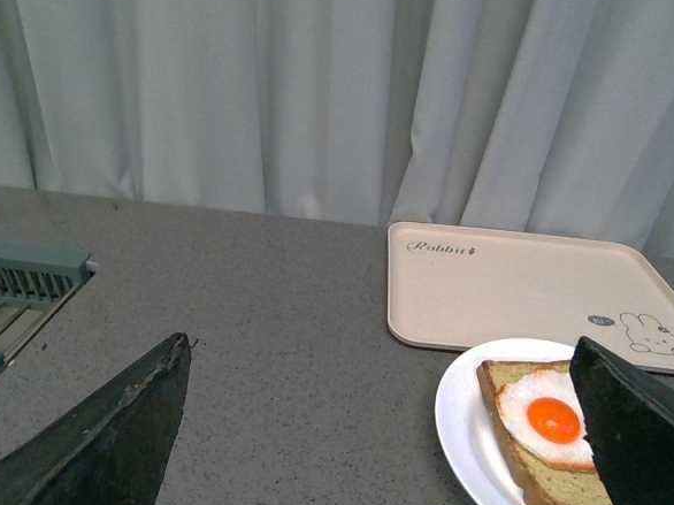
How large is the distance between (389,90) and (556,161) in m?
0.255

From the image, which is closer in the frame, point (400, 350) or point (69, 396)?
point (69, 396)

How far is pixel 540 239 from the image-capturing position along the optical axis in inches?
27.48

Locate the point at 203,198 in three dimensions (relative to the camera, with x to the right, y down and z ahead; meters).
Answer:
(-0.215, -0.086, 0.738)

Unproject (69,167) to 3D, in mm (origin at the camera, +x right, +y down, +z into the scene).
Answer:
(-429, -136, 733)

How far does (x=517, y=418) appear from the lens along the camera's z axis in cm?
37.9

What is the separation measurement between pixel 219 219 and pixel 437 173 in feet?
1.103

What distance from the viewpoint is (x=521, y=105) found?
590 mm

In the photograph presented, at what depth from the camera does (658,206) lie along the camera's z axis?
0.660 m

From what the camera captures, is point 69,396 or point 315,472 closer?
point 315,472

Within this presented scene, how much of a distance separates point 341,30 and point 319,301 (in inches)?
13.34

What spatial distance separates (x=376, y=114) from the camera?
0.627 meters

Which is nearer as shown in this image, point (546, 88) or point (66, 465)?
point (66, 465)

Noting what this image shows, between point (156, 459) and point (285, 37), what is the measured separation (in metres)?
0.605

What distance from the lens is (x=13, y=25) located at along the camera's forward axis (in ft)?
2.097

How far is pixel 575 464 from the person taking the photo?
0.350m

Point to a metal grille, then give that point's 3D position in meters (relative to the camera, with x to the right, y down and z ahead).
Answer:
(18, 276), at (-0.425, 0.032, 0.605)

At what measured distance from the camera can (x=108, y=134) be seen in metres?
0.705
